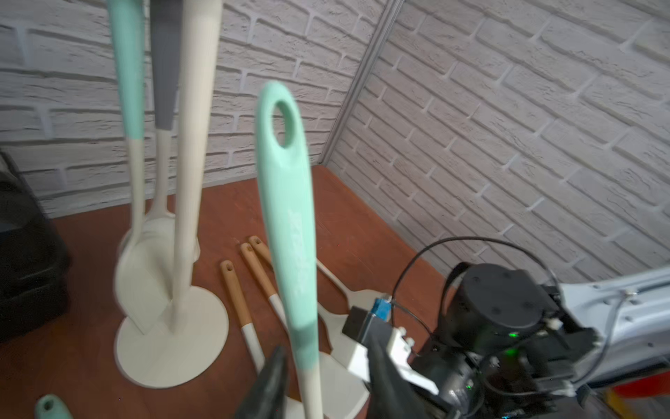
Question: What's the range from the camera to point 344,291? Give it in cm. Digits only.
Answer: 53.6

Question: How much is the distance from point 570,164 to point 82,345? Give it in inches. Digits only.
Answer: 37.4

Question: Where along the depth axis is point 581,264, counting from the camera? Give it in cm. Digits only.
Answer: 58.0

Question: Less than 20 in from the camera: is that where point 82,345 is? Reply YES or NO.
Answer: YES.

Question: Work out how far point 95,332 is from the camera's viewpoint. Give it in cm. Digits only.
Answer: 31.2

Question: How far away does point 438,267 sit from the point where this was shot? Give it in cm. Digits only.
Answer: 80.3

